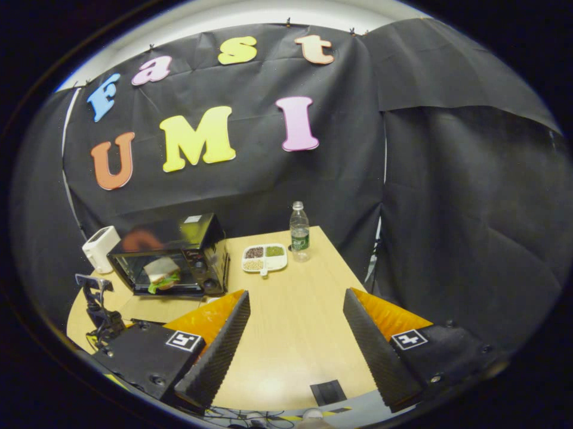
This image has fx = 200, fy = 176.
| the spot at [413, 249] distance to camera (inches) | 28.8 |
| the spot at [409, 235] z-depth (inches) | 29.6 |
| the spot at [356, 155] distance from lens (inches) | 32.8 |
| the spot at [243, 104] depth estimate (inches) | 27.5 |
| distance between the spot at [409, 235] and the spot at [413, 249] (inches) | 3.1 |
